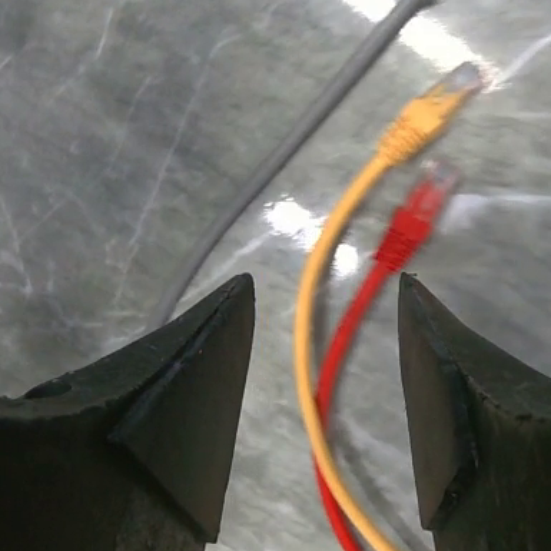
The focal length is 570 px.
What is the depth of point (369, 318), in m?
0.218
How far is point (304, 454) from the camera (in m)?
0.233
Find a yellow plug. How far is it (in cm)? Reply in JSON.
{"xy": [425, 115], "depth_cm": 19.1}
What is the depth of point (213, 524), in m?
0.106
